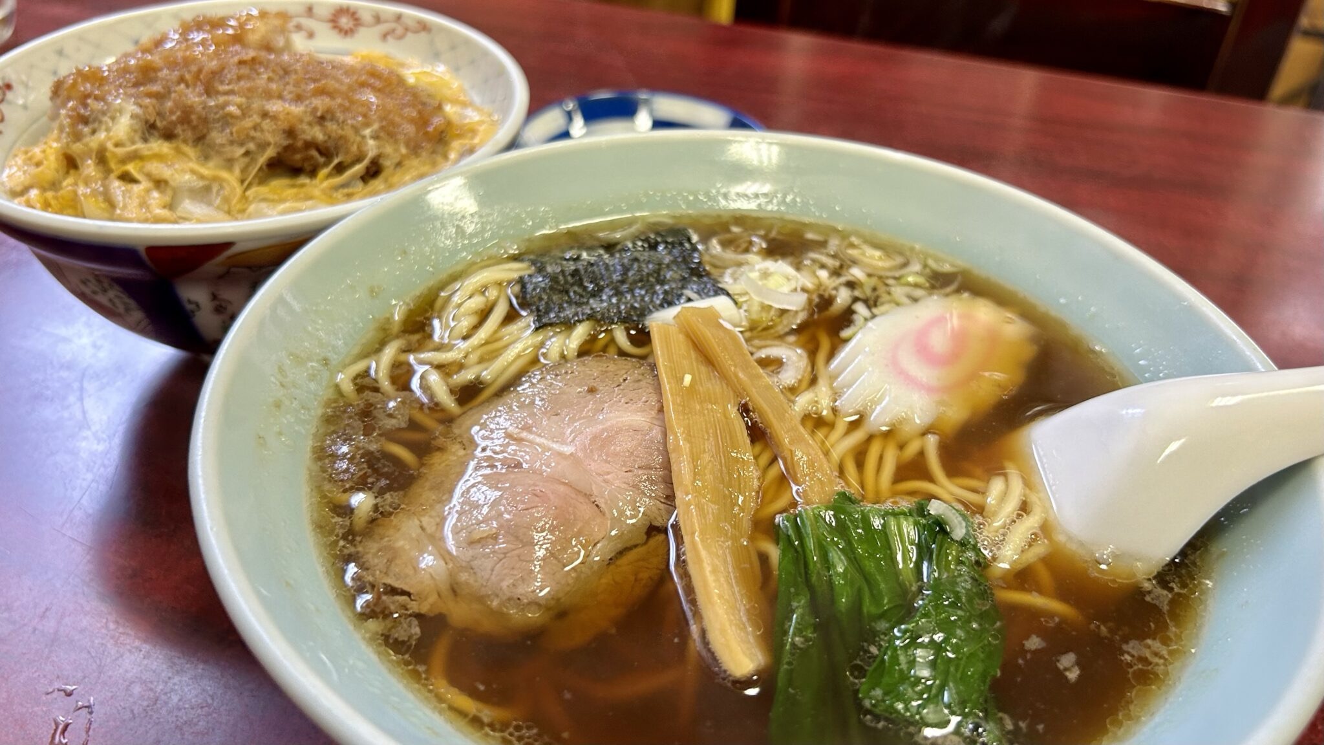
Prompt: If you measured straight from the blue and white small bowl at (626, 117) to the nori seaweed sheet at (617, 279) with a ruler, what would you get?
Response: ~14.7 cm

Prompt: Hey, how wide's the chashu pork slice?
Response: ~4.9 cm

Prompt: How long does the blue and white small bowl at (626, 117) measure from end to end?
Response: ~9.6 cm

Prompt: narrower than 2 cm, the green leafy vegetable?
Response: No

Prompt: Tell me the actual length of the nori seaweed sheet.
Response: ~5.4 cm

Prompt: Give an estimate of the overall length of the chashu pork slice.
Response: ~7.5 cm

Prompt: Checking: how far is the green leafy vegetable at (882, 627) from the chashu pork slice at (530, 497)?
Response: ~8.4 cm

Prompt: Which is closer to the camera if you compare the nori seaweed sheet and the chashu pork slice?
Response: The chashu pork slice

